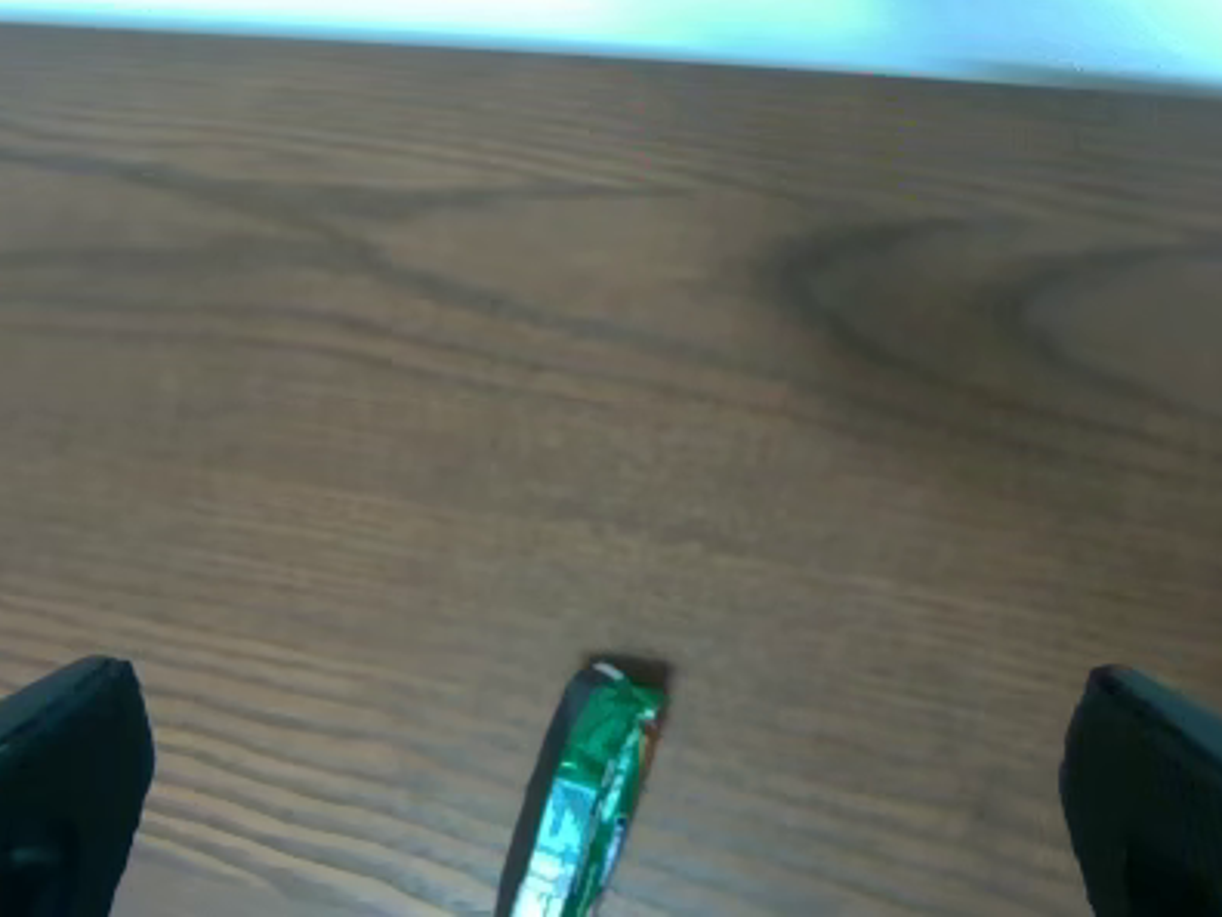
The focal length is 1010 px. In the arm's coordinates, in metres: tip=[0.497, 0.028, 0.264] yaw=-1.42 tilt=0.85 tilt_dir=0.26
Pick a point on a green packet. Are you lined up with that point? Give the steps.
Green packet: pixel (594, 764)
Spot straight below the gripper: (690, 756)
Offset right in the image ≈ -0.030 m
Offset up in the image ≈ -0.003 m
Image right, in the arm's axes = (cos(yaw), sin(yaw)) = (cos(-1.42), sin(-1.42)) = (0.150, -0.989)
Image up, in the arm's axes = (-sin(yaw), cos(yaw)) = (0.989, 0.150)
Move = offset right * image right + offset up * image up = -0.030 * (0.150, -0.989) + (-0.003) * (0.989, 0.150) = (-0.007, 0.029) m
Target = tip + move = (0.497, 0.028) + (-0.007, 0.029) = (0.490, 0.057) m
Distance to move = sqrt((-0.007)^2 + 0.029^2) = 0.030 m
Lined up (within 0.02 m)? 0.030 >= 0.02, so no
